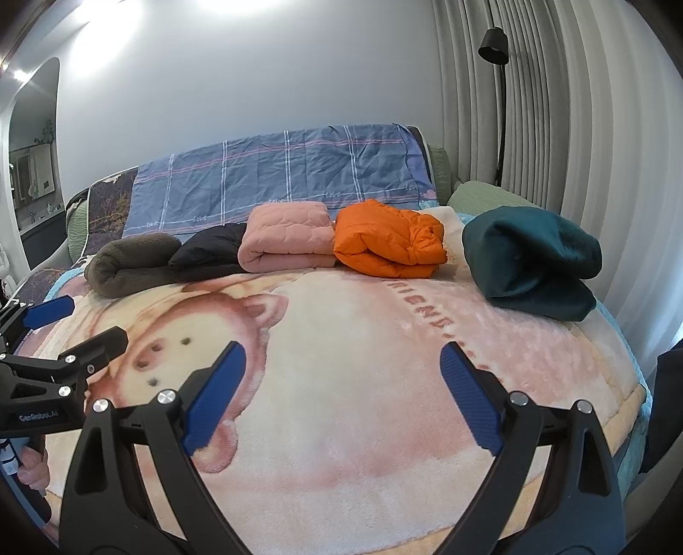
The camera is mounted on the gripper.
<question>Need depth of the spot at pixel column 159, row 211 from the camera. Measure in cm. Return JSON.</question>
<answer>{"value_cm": 99.3}</answer>
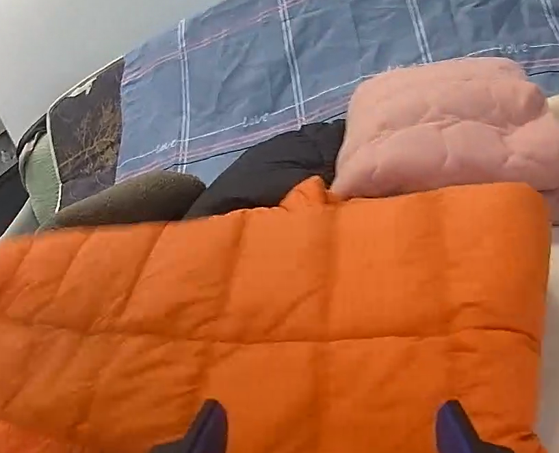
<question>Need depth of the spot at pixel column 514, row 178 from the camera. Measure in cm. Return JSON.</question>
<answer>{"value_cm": 28.4}</answer>
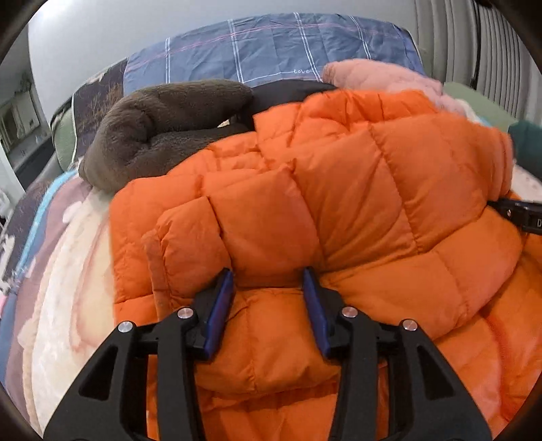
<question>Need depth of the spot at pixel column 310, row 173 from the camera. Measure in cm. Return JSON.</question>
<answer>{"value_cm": 11.1}</answer>
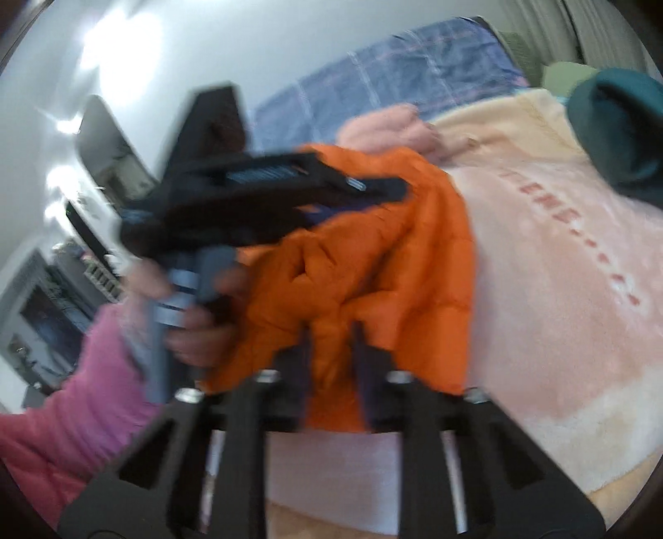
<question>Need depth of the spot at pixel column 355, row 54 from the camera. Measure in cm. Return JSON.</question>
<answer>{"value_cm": 87.8}</answer>
